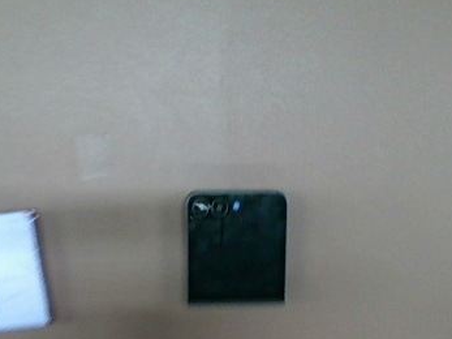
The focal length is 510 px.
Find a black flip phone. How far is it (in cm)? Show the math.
Position in the image: (235, 226)
Edges: (236, 192), (237, 302)
Size in the image = sqrt((237 - 236)^2 + (302 - 192)^2) = 110 px
True size ≈ 8.0 cm
Distance = focal length * true size / size in the image = 510 * 8.0 / 110 = 37.1 cm
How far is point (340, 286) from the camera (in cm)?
38.5
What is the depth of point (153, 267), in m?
0.38
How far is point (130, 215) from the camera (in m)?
0.37
